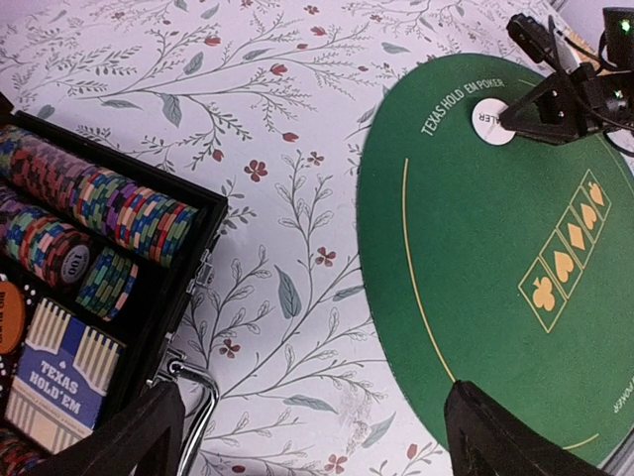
### How far is it, along the gripper's heading, from the fingertips to the black case at pixel (144, 326)? Answer in a sentence.
That'd be 6.6 centimetres.

### What's the left-right separation from the fingertips to the black case at pixel (144, 326)? Tell me briefly.
9.5 centimetres left, approximately.

